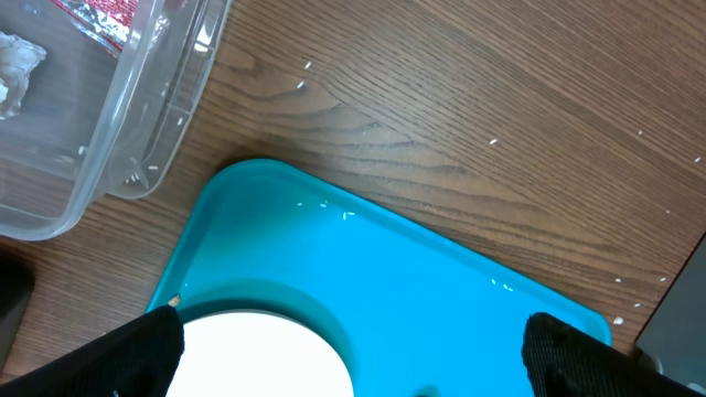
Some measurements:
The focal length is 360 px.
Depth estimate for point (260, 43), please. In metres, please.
0.250
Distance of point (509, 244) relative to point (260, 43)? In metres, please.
0.265
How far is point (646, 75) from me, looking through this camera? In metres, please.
0.306
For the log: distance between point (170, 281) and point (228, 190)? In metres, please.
0.081
